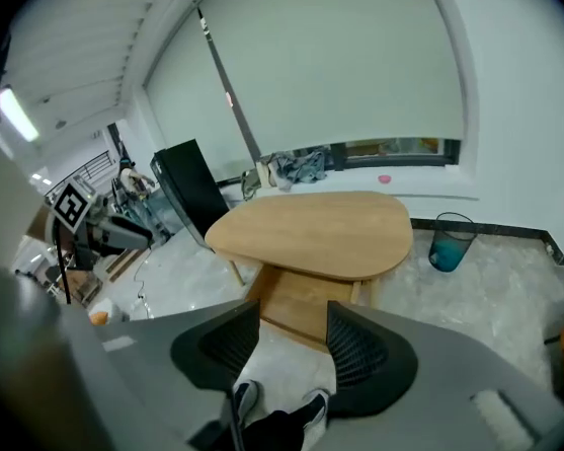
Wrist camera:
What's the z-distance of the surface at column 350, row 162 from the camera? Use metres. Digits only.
1.140

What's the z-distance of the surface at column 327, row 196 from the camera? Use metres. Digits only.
0.742

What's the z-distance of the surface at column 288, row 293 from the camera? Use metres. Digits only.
0.495

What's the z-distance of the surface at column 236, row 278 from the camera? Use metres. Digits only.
1.004

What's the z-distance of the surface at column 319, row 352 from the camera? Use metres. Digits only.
0.548

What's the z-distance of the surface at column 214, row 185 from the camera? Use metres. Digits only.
1.409

